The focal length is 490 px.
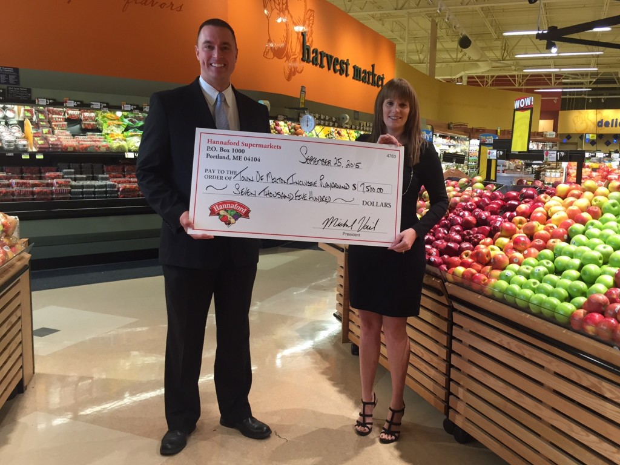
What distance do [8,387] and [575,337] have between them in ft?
9.00

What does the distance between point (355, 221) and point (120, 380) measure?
1.92 metres

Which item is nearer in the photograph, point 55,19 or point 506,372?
point 506,372

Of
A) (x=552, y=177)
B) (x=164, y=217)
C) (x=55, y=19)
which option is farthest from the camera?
(x=552, y=177)

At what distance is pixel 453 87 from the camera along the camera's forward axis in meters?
17.2

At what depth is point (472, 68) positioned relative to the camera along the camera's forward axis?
1977 centimetres

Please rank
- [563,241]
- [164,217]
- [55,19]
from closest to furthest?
[164,217] → [563,241] → [55,19]

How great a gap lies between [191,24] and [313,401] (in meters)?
5.48

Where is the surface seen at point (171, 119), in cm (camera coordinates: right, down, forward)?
(-58, -48, 206)

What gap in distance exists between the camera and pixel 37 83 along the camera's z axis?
18.8 ft

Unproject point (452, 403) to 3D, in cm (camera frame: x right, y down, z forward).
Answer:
(72, 86, 245)

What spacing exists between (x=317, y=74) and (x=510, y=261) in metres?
7.02

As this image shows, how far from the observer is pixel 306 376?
3.16 m

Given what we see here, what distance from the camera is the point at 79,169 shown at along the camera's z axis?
20.0 feet

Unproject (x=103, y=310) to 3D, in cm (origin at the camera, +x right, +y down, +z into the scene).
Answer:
(-186, 70, 440)

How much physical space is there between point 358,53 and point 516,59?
13.7 metres

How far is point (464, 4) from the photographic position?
45.5 feet

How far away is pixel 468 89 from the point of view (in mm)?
17672

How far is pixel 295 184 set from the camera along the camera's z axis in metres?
2.13

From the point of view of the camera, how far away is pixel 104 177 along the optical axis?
20.3ft

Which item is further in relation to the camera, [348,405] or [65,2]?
[65,2]

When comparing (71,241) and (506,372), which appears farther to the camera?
(71,241)

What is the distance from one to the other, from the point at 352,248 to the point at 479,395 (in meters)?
0.91
